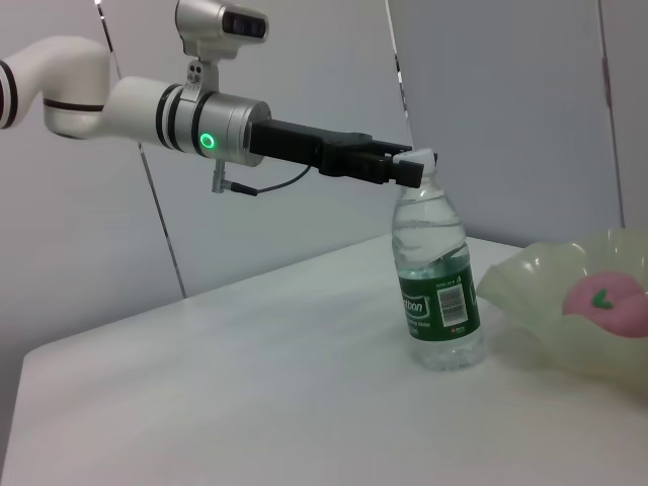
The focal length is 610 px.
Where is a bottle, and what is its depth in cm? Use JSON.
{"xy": [428, 235], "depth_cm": 46.5}
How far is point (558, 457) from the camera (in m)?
0.366
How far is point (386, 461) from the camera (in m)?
0.397
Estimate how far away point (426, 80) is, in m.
0.885
